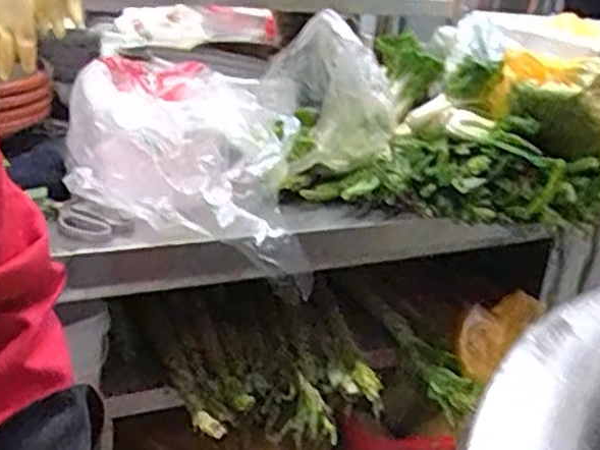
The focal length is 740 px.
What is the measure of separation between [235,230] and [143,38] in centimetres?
119.4

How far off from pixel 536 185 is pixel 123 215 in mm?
628

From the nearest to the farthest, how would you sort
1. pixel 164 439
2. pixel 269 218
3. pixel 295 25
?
pixel 269 218
pixel 164 439
pixel 295 25

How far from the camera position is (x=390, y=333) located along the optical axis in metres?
1.450

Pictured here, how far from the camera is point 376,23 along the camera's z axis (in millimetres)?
1674

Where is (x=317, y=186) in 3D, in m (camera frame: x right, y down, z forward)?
(0.029, -0.064, 1.246)

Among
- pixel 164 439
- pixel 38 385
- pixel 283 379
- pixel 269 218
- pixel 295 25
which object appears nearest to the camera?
pixel 38 385

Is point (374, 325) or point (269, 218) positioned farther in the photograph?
point (374, 325)

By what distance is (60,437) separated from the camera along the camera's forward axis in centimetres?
39.7

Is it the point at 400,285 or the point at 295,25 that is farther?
the point at 295,25

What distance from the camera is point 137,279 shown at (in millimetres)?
1195

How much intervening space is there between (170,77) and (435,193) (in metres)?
0.468

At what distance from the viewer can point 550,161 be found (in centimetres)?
111.2

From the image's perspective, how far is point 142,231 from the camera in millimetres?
1043

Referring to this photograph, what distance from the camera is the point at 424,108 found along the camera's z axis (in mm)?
1268

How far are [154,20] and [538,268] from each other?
1.372 metres

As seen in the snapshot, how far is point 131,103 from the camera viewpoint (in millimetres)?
1049

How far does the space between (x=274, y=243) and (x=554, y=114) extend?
17.62 inches

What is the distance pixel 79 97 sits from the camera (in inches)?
42.80

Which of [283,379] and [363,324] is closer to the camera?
[283,379]

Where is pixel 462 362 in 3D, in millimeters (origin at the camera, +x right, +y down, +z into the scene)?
(290, 246, 1322)

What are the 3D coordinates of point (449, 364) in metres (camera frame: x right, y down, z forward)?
(0.269, 0.252, 1.337)
